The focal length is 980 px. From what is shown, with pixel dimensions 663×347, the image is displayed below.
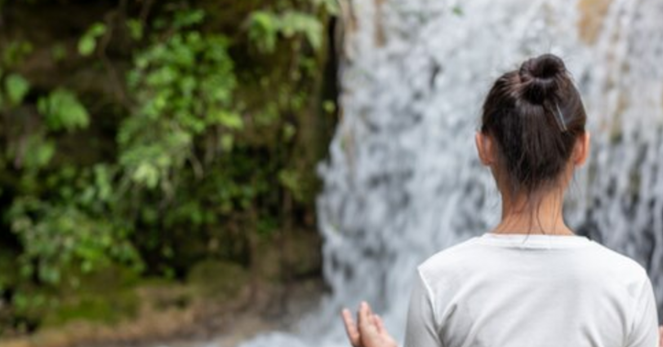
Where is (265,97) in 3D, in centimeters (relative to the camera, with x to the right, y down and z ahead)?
(-54, -63, 810)

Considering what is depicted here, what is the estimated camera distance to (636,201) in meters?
7.90

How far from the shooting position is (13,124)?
25.2 feet

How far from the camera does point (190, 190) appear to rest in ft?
27.0

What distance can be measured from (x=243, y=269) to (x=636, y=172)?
3.37 metres

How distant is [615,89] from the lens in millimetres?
7990

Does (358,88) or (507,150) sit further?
(358,88)

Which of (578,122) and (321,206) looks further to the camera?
(321,206)

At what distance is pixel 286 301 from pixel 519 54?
2.94 m

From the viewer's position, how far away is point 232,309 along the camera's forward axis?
27.2ft

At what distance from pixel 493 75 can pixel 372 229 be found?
1726 millimetres

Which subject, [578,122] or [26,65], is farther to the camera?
[26,65]

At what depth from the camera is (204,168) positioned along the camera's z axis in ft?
26.7

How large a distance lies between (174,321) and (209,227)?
867 millimetres

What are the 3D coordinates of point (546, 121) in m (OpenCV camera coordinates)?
(0.47, -0.11, 2.14)

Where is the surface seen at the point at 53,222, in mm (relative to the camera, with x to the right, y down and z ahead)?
(-2181, 386, 7721)

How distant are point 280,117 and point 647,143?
301 centimetres

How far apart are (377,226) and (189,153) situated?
72.4 inches

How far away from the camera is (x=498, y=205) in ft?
7.80

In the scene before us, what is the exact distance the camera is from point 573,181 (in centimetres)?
245

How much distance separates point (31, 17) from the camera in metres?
7.56
